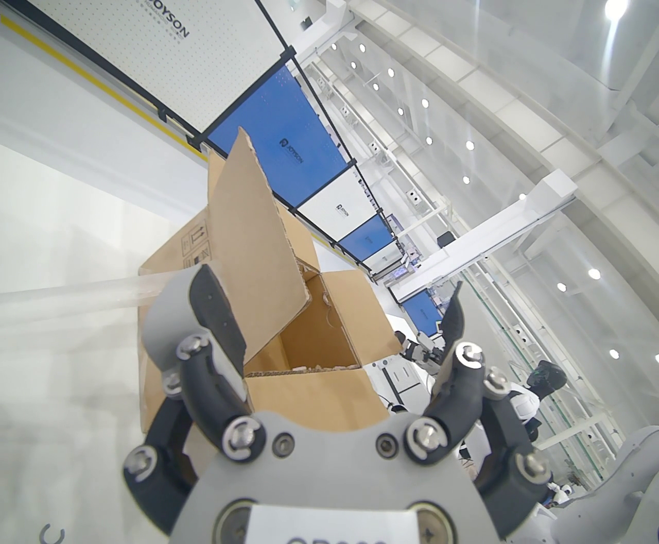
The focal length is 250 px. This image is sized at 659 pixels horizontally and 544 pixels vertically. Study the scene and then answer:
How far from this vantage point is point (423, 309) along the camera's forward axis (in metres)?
5.823

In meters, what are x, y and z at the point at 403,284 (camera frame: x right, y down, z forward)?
(1.673, 0.286, 5.928)

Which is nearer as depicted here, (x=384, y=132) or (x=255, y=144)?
(x=255, y=144)

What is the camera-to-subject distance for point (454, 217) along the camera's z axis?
6454 millimetres

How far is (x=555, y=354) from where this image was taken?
556.2cm

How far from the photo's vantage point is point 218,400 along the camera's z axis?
6.9 cm

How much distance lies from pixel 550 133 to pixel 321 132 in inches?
174.25

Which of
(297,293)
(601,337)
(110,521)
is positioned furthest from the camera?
(601,337)

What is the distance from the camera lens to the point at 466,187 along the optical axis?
630.7 cm

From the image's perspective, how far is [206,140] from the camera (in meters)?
2.148

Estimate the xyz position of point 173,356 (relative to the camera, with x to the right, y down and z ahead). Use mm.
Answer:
(-54, 28, 80)

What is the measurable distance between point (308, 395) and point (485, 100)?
20.764ft

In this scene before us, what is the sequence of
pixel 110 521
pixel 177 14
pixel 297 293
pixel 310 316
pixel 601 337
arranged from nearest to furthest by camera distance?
1. pixel 297 293
2. pixel 110 521
3. pixel 310 316
4. pixel 177 14
5. pixel 601 337

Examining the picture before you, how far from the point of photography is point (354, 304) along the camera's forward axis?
1.838 ft

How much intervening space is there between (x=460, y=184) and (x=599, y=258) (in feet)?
11.114

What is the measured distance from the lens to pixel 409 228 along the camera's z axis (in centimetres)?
651.3

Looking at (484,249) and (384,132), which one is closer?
(484,249)

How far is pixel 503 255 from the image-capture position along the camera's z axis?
624.1cm

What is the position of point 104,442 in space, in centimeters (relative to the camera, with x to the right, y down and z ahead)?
(-23.2, 17.1, 22.7)

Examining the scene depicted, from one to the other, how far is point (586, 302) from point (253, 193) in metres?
7.320

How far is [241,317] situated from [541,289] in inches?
300.99

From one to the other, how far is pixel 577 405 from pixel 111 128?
9.092m

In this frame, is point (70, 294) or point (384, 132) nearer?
point (70, 294)
